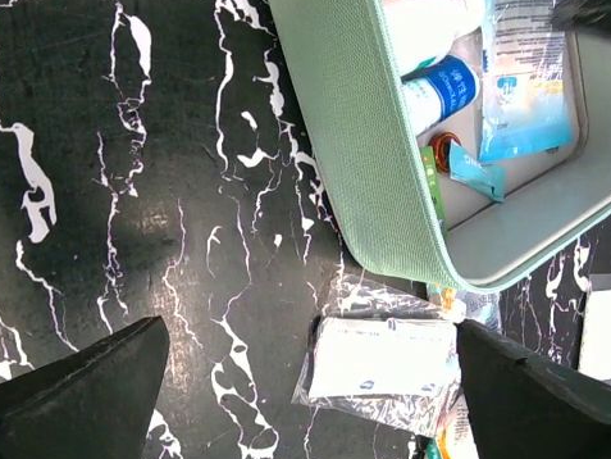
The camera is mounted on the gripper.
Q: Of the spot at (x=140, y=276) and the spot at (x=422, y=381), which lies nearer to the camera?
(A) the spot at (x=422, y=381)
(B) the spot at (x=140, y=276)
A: (B) the spot at (x=140, y=276)
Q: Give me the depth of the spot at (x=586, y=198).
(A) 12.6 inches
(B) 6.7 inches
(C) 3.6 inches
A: (A) 12.6 inches
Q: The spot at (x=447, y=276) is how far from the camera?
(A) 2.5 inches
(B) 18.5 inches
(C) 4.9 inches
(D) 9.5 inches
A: (D) 9.5 inches
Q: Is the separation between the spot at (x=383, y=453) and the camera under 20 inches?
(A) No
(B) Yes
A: (B) Yes
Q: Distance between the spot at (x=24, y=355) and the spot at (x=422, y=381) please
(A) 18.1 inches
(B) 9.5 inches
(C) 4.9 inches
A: (B) 9.5 inches
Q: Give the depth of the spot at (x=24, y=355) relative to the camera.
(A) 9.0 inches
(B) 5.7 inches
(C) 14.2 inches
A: (A) 9.0 inches
